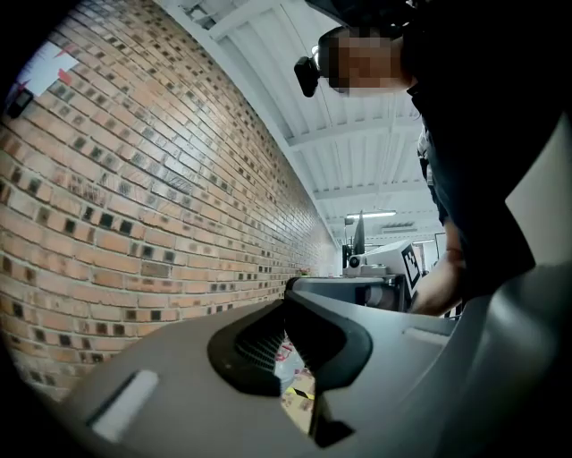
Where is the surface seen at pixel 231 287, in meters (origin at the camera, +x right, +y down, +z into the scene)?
(-0.324, 0.355, 0.724)

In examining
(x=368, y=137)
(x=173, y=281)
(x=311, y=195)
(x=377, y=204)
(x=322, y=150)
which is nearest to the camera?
(x=173, y=281)

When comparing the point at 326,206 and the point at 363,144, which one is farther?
the point at 326,206

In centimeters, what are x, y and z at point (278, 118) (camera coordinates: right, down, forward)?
(-9.8, -141.0, 146.6)

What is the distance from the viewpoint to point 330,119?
140.7cm

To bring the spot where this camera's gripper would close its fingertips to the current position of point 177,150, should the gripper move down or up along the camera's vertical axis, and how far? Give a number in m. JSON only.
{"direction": "up", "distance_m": 0.402}

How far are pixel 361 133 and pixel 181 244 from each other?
6.908 ft

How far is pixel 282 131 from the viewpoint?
5.438ft

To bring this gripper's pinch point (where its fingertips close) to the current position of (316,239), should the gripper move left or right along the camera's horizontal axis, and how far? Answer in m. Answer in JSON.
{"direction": "right", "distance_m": 0.625}

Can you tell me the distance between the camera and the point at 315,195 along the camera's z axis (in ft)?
10.041

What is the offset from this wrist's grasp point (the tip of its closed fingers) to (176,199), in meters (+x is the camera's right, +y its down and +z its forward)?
(-0.477, -0.171, 0.370)

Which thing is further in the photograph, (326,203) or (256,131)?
(326,203)

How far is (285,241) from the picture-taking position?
142.3 cm

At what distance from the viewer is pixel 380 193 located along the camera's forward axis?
2.527 metres

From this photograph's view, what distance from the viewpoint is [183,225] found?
0.510m

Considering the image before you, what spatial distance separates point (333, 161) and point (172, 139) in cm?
225.2

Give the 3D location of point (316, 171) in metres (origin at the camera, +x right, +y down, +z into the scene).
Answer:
(0.580, -1.059, 2.400)

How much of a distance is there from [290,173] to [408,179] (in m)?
2.617

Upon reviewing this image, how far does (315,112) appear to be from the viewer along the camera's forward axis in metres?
1.342

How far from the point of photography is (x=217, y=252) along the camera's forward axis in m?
0.666

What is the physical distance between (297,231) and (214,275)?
1237 millimetres

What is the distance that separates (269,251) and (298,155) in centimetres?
167.6

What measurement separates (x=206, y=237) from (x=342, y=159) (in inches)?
90.47

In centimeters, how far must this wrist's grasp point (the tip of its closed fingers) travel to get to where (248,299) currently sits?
89.1

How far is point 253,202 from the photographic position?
967mm

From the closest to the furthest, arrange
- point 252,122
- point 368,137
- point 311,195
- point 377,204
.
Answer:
point 252,122 < point 368,137 < point 311,195 < point 377,204

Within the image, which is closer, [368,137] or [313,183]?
[368,137]
